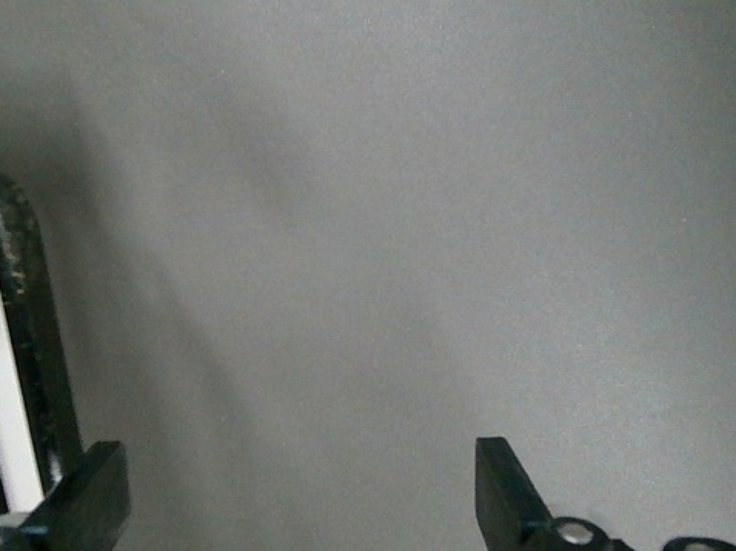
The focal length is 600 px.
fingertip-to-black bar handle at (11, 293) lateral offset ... Left 7.1cm
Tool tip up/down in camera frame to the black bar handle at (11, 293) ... Up
